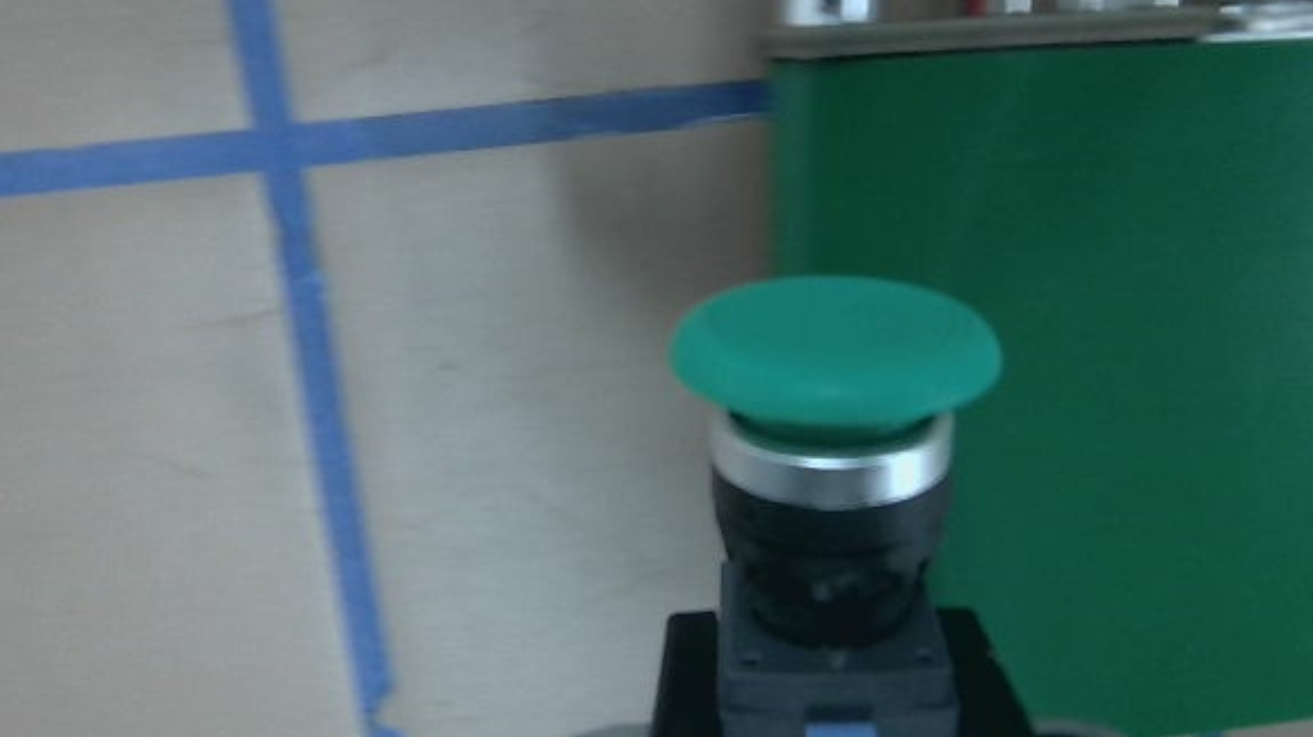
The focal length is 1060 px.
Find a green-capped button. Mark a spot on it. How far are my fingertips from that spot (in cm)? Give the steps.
Where the fingertips would meet: at (819, 675), depth ~ 16.0 cm
Green-capped button: at (800, 354), depth ~ 14.0 cm
Ahead = object depth - fingertip depth = 14.0 - 16.0 = -2.0 cm
Right of the fingertips ~ -0.4 cm
Down from the fingertips ~ -5.0 cm
Straight-line distance = sqrt(ahead**2 + right**2 + down**2) = sqrt((-2.0)**2 + (-0.4)**2 + (-5.0)**2) = 5.4 cm
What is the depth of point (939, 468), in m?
0.136
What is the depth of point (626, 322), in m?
0.271
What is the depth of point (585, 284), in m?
0.267
